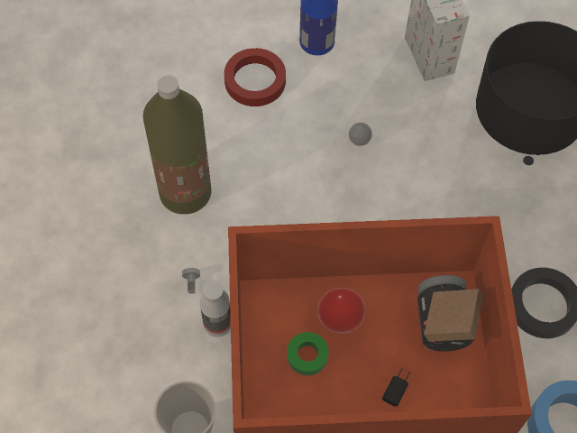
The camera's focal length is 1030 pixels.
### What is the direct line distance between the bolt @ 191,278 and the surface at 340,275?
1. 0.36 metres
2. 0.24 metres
2

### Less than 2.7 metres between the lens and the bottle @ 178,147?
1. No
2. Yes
2

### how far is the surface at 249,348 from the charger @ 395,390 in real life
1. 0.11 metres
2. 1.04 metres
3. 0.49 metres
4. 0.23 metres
4

